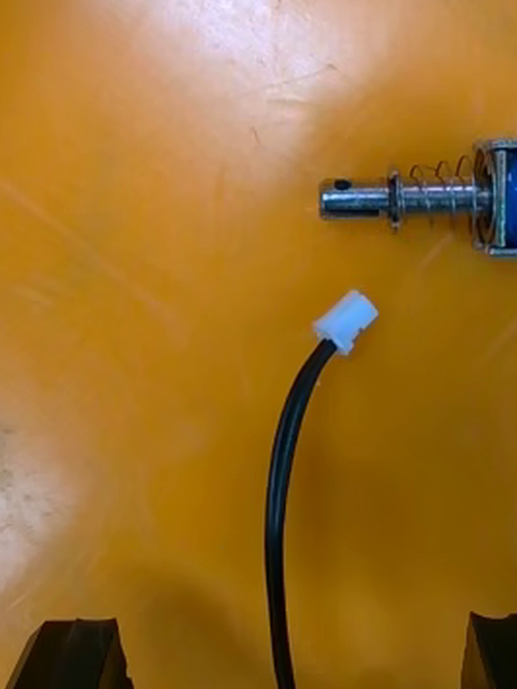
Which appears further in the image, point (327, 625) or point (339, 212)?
point (327, 625)

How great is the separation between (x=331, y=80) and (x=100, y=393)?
59 millimetres

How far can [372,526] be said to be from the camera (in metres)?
0.122

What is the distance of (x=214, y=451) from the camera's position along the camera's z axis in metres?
0.122

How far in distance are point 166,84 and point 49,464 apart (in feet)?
0.205

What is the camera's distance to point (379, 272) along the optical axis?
11.2 centimetres

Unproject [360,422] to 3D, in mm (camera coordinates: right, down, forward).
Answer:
(16, 12, 118)

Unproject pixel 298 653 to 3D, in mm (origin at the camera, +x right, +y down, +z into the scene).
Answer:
(7, 50, 129)

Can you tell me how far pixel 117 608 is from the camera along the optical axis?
0.131m

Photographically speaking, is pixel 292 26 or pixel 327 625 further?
pixel 327 625

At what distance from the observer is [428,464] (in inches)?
4.66

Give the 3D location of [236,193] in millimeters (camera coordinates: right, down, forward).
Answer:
(-3, -22, 112)

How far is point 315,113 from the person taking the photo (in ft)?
0.353

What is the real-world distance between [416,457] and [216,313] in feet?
0.124

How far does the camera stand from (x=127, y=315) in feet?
0.388

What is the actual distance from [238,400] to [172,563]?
30mm

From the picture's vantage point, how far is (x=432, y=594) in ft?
0.405

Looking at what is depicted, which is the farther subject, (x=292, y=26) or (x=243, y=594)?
(x=243, y=594)

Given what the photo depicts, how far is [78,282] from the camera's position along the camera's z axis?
118 millimetres

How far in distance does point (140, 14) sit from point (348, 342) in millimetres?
57
